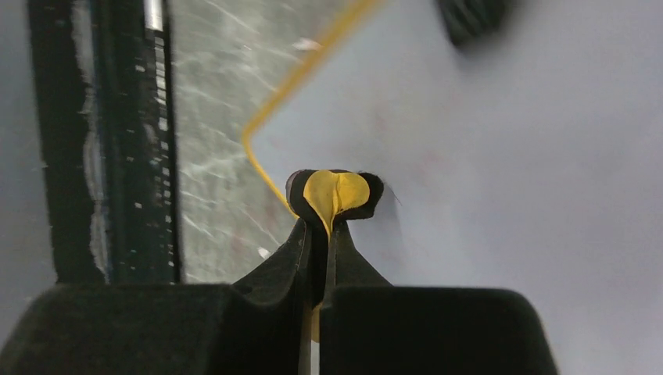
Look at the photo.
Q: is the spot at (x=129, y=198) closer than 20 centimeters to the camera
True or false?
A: false
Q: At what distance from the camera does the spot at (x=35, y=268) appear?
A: 31.4 centimeters
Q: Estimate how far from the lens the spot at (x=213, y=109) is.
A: 28.6 centimeters
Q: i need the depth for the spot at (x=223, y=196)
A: 29.3 centimeters
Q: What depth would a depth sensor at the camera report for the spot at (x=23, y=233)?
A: 31.1 centimeters
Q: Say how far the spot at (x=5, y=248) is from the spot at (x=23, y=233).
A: 2.5 centimeters
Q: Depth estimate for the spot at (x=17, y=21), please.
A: 28.8 centimeters
